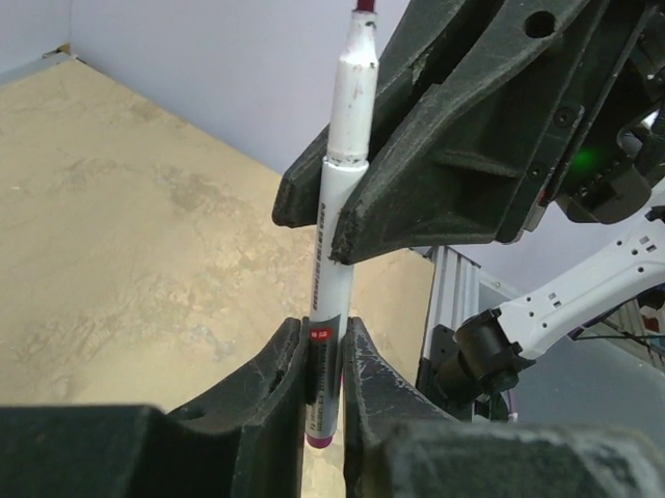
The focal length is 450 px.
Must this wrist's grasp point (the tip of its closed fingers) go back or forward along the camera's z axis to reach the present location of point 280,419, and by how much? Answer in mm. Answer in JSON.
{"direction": "back", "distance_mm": 66}

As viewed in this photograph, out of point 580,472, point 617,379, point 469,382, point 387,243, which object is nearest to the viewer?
point 580,472

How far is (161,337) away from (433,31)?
462 mm

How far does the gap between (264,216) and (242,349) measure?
0.773 ft

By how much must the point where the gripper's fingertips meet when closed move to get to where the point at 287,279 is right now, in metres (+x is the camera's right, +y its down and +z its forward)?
(-0.061, 0.018, 0.482)

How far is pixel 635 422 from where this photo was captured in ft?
2.442

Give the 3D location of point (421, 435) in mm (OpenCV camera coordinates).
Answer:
(7, 14, 34)

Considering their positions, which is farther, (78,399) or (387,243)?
(78,399)

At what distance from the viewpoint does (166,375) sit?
474 millimetres

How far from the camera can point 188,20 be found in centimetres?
70.4

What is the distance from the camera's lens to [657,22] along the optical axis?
0.179 metres

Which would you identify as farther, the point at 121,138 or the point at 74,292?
the point at 121,138

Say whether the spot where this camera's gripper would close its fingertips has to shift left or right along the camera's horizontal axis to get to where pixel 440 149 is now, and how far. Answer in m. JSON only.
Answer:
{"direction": "right", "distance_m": 0.030}

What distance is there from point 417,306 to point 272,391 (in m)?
0.643

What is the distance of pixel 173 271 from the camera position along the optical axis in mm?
561

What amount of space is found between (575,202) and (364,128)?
20.0cm

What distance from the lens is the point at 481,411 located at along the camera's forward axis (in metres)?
0.611

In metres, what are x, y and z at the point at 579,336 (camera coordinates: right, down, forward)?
(0.475, 0.169, 0.836)

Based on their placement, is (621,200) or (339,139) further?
(621,200)

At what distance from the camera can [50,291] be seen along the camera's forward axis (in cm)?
48.0

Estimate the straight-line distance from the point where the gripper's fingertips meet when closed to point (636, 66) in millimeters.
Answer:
178

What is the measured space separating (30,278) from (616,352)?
0.984m

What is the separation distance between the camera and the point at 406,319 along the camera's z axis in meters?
0.682

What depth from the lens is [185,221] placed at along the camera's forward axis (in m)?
0.622

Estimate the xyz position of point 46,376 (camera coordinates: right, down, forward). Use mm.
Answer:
(-269, 120, 426)

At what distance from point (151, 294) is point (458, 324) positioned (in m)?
0.463

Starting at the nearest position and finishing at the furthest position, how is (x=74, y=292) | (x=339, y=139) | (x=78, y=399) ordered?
(x=339, y=139)
(x=78, y=399)
(x=74, y=292)
